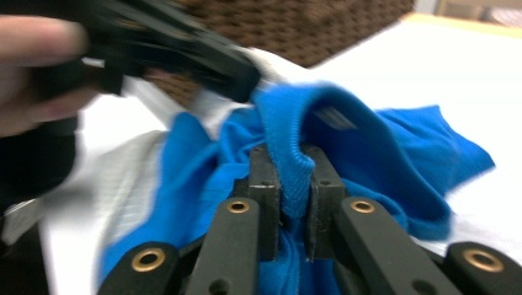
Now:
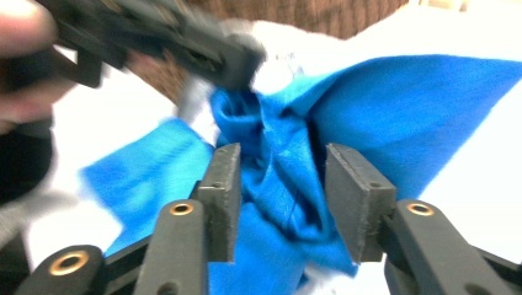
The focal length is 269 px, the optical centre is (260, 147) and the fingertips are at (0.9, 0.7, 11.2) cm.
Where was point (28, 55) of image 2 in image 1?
[59, 66]
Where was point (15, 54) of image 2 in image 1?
[48, 64]
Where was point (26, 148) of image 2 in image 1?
[55, 149]
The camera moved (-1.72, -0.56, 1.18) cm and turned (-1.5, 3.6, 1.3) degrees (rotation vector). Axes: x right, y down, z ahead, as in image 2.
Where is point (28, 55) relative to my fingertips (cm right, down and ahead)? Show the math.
Same point in image 1: (59, 66)
Lens distortion: too large to triangulate
Depth by eye ≈ 12.7 cm
Right of the camera ≈ -11.1 cm
Down from the camera ≈ -4.4 cm
Offset = (right, down, depth) − fingertips = (-11.1, -4.4, 12.7) − (0.9, 0.7, 11.2) = (-12.0, -5.1, 1.5) cm
Would closing now pinch that exact spot? no
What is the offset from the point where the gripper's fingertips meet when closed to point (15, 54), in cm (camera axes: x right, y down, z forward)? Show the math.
Same point in image 1: (48, 64)
Lens distortion: too large to triangulate
Depth by eye ≈ 12.2 cm
Right of the camera = (x − centre x) × depth / focal length = (15 − 260) × 12.2 / 269 = -11.1 cm
Down from the camera = (y − centre y) × depth / focal length = (54 − 147) × 12.2 / 269 = -4.2 cm
Offset = (right, down, depth) − fingertips = (-11.1, -4.2, 12.2) − (0.9, 0.7, 11.2) = (-12.0, -4.9, 1.0) cm
Would closing now pinch that exact spot? no
